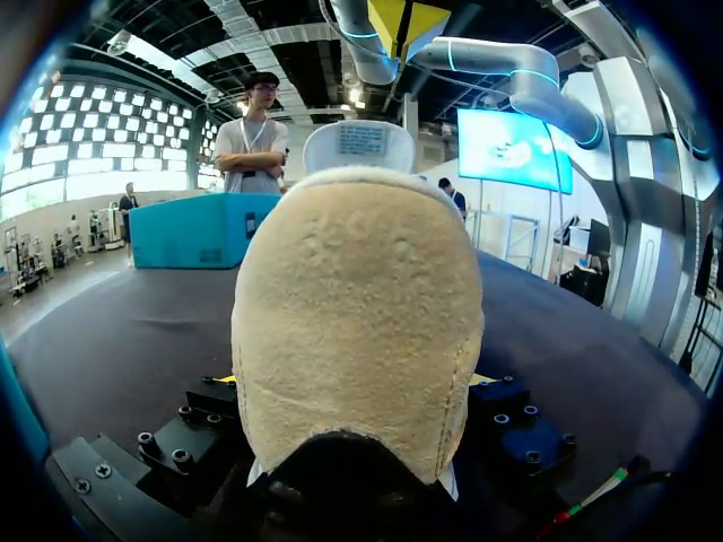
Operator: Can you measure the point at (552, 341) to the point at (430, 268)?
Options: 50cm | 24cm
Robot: 24cm
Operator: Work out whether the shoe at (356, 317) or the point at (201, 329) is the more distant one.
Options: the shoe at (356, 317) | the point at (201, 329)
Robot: the point at (201, 329)
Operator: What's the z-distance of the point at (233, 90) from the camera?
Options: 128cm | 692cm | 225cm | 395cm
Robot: 395cm
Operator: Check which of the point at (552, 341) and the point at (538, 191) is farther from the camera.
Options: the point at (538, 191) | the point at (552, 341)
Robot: the point at (538, 191)
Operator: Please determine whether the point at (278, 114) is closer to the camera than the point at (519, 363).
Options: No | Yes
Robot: No
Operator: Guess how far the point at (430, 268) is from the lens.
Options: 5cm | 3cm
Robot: 5cm
